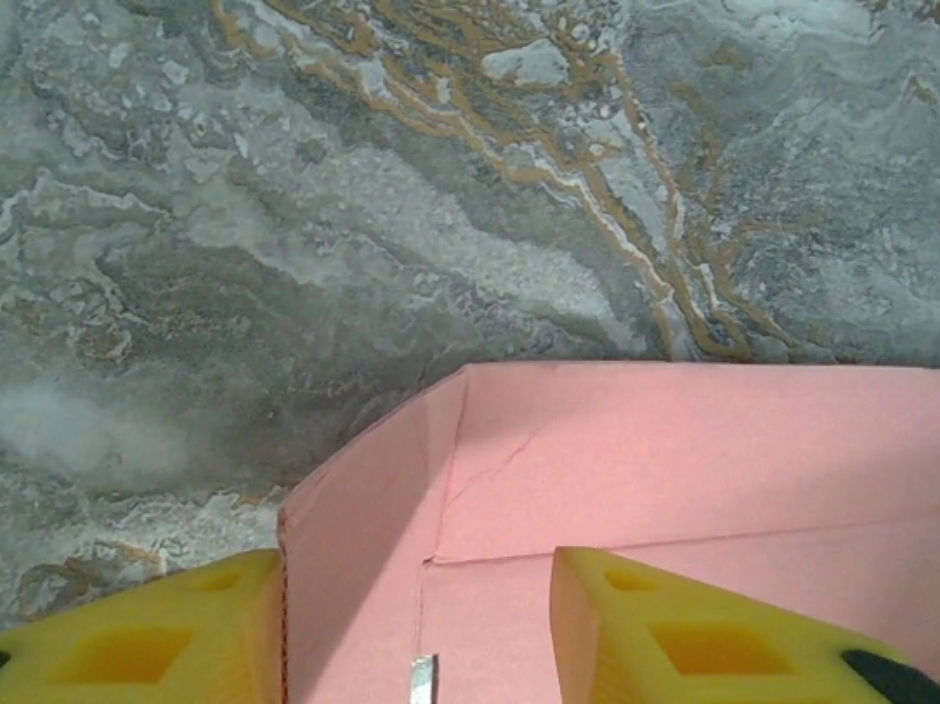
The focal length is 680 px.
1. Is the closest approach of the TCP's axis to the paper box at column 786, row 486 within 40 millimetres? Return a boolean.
false
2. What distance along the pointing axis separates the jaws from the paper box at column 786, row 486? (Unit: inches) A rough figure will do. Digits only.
2
